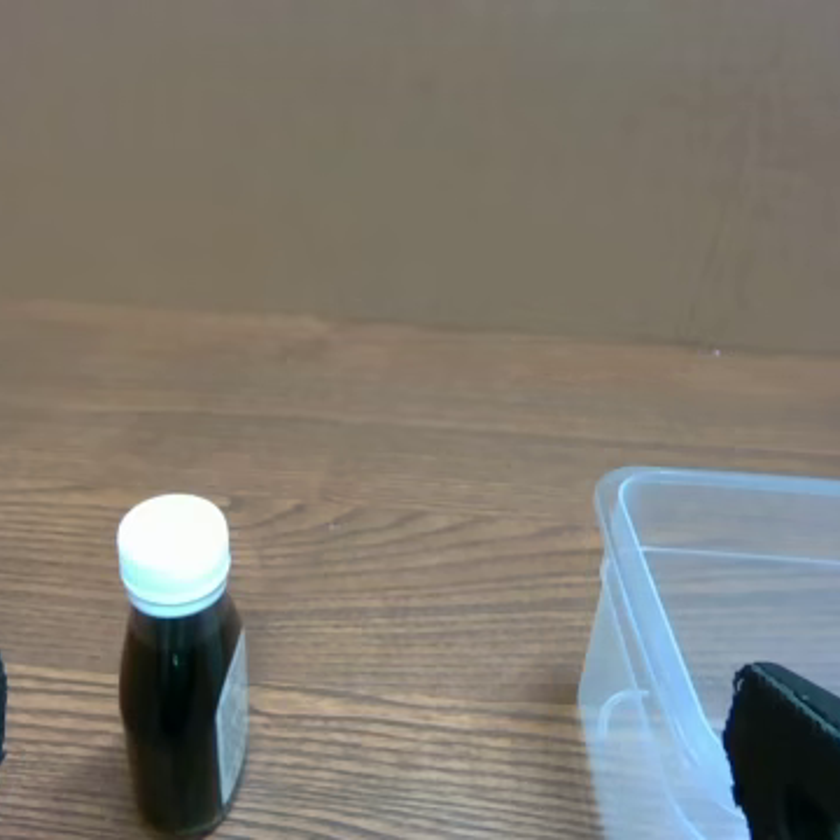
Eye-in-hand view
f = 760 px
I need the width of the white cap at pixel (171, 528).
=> 29 mm
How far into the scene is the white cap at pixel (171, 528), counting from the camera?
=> 208 mm
